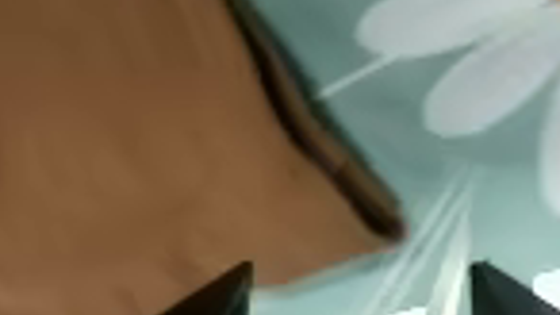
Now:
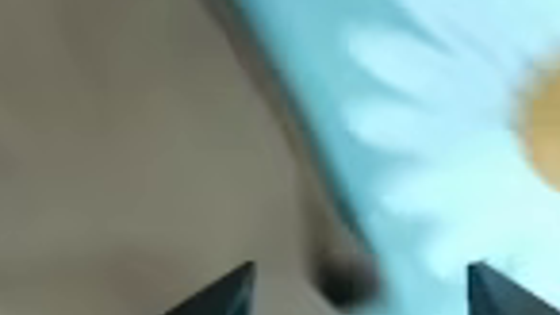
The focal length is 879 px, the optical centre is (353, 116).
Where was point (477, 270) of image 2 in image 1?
on the gripper
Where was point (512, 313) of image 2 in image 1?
on the gripper
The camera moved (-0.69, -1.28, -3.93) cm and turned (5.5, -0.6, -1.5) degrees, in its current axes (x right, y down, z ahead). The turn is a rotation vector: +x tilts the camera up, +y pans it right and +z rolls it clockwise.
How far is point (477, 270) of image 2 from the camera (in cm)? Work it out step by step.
In image 1: it moves with the camera, so can't triangulate
Depth by eye ~ 18.8 cm
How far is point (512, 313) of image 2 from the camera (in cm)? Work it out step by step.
In image 1: it moves with the camera, so can't triangulate
Depth by eye ~ 16.3 cm
